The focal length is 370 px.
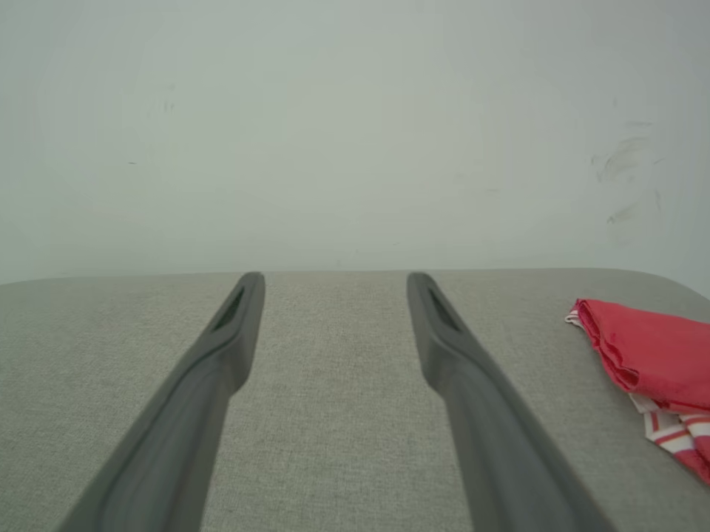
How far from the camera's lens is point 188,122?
2.050 ft

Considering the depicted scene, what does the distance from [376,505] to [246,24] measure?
2.154 feet

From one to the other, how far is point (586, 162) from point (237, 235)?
61.4 centimetres

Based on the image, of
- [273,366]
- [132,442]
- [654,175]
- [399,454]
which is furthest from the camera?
[654,175]

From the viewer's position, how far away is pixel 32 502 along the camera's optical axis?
219 mm

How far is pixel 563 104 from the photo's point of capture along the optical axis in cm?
55.3

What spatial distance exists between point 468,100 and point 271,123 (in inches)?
12.66

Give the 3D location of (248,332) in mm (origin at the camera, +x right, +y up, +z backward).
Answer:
(-26, -16, -88)

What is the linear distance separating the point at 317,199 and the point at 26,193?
0.648 m

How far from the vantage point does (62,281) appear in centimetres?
58.9

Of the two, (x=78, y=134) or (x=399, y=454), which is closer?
(x=399, y=454)

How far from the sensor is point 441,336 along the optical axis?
0.279 feet

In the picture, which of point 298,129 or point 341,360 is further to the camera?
point 298,129

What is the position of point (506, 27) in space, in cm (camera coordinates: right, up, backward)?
(21.8, 34.4, -52.1)

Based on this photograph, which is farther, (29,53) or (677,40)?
(29,53)

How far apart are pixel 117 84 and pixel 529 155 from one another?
721 mm

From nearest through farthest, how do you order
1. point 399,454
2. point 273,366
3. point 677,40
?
point 399,454 < point 273,366 < point 677,40

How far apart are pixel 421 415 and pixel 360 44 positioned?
53.3 cm

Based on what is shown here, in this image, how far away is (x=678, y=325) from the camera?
0.315 meters

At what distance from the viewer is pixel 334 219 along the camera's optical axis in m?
0.665

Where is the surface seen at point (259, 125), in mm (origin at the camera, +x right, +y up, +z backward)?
(-167, 244, -613)

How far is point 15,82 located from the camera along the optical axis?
24.67 inches

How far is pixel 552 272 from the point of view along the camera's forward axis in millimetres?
490
